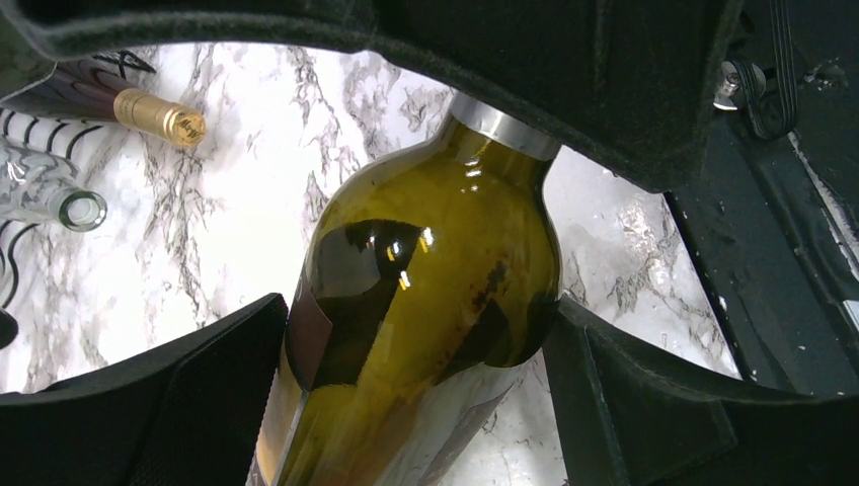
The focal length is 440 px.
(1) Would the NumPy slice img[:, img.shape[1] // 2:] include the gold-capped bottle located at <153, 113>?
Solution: no
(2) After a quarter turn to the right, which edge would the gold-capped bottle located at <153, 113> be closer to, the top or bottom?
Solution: top
